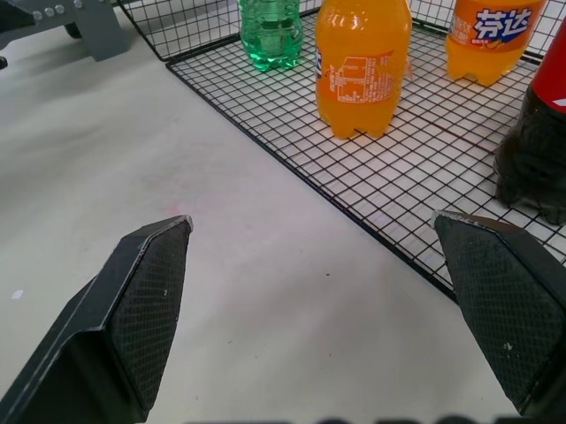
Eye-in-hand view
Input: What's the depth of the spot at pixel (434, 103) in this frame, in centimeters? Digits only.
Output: 28.4
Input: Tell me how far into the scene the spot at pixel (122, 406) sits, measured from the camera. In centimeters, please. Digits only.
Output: 6.3
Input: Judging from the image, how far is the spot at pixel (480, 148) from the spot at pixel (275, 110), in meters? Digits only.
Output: 0.158
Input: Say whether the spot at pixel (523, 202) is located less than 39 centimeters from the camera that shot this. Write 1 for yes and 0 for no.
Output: 1
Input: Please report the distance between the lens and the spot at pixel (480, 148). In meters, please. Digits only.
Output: 0.241
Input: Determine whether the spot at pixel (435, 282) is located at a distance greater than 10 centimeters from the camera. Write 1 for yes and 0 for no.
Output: 1
